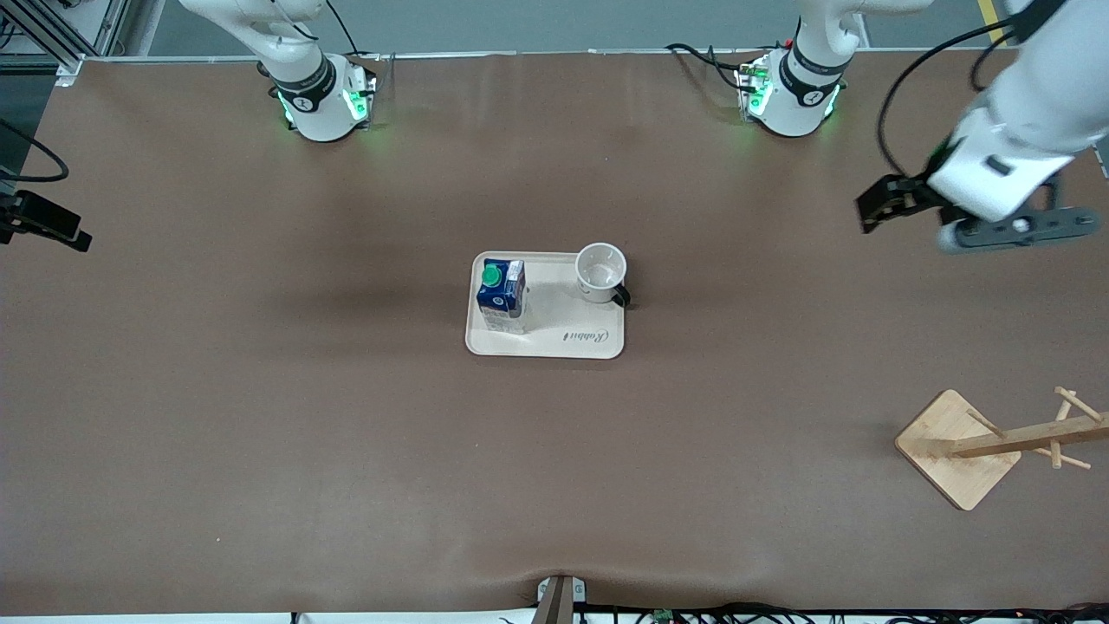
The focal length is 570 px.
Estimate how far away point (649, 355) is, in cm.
109.4
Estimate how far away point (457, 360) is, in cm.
110.0
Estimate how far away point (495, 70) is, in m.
1.336
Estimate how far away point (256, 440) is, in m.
1.057
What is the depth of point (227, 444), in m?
1.051
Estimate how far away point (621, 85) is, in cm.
131.2
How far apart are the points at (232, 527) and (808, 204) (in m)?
1.272
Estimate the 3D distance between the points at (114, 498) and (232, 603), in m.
0.301
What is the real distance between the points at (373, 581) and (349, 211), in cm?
73.0
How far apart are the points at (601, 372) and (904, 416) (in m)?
0.557
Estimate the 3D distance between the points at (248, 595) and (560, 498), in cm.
55.1
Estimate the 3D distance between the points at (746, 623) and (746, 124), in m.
0.999
